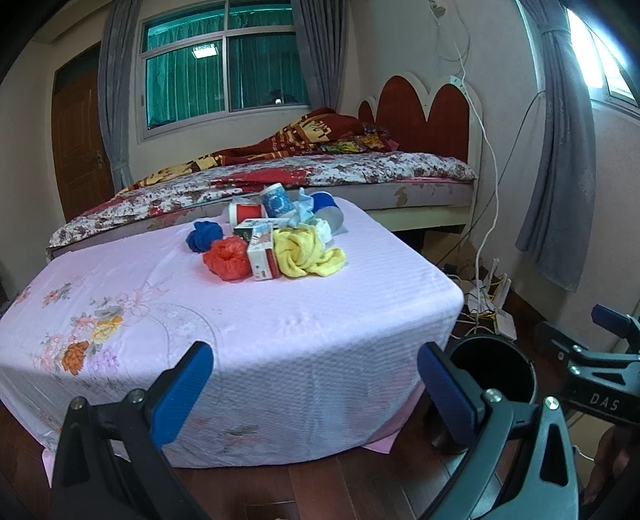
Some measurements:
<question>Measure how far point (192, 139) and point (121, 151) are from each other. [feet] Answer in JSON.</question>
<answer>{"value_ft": 2.3}</answer>
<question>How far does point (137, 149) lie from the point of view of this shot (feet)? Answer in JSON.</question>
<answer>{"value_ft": 5.3}</answer>
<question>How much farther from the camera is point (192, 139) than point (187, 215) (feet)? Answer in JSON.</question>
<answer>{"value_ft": 3.4}</answer>
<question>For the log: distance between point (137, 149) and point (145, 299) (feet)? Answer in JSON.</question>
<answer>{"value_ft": 7.2}</answer>
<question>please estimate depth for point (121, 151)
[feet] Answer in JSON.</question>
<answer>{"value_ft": 4.8}</answer>
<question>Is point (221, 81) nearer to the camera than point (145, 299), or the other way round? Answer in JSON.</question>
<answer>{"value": "point (145, 299)"}</answer>
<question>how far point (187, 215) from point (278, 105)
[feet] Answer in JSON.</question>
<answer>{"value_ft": 5.8}</answer>
